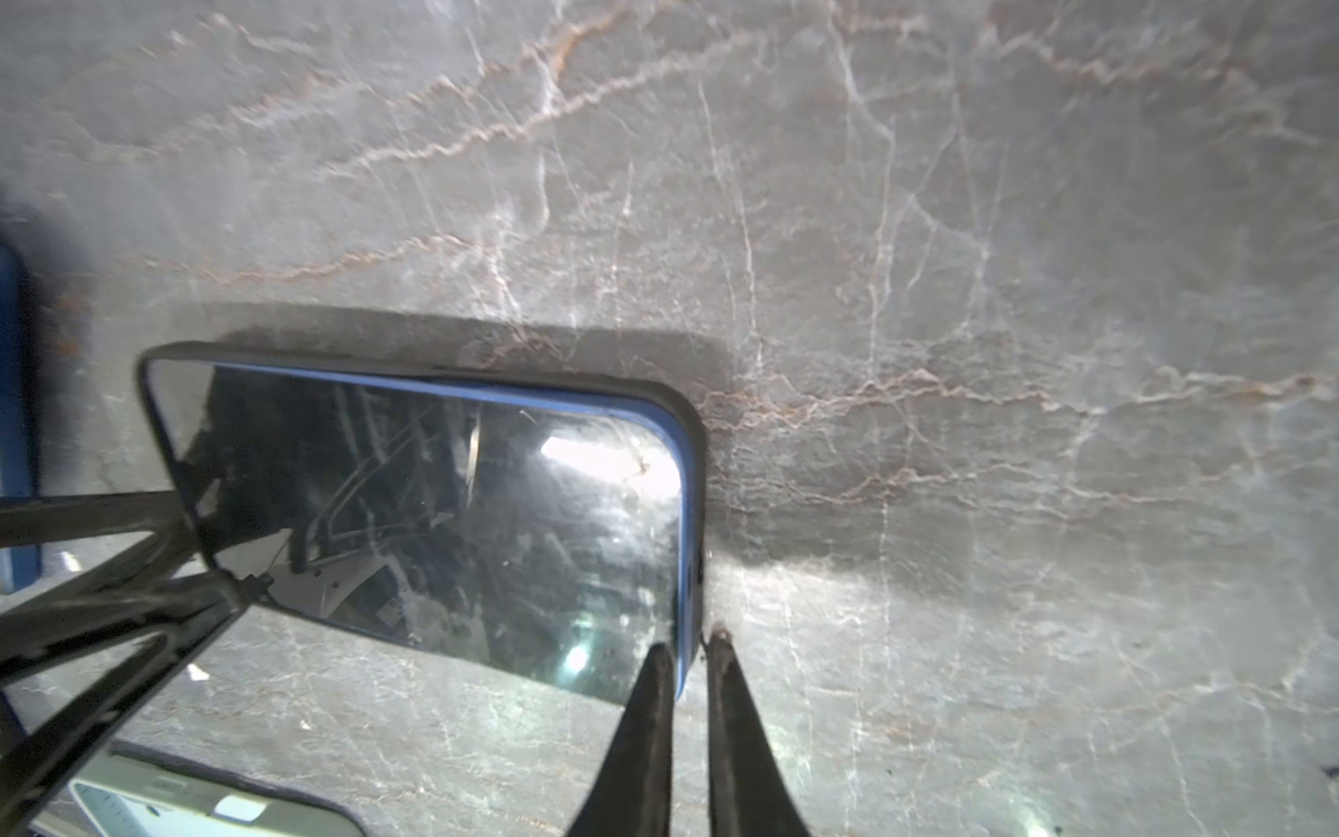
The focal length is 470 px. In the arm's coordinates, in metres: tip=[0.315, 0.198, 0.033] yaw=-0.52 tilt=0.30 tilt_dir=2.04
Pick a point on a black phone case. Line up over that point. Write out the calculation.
Black phone case: at (692, 427)
Where the gripper would land: (701, 607)
Error right in the picture ≈ -0.002 m
Error up in the picture ≈ 0.042 m
Picture right, in the arm's axes = (cos(yaw), sin(yaw)) = (cos(-0.52), sin(-0.52)) = (0.868, -0.497)
Picture up, in the arm's axes = (-sin(yaw), cos(yaw)) = (0.497, 0.868)
Move = error right × picture right + error up × picture up = -0.002 × (0.868, -0.497) + 0.042 × (0.497, 0.868) = (0.019, 0.037) m
Target = tip + move = (0.315, 0.198) + (0.019, 0.037) = (0.334, 0.235) m
Length of the move = √(0.019² + 0.037²) = 0.042 m
Lined up already (within 0.02 m)? 0.042 ≥ 0.02, so no
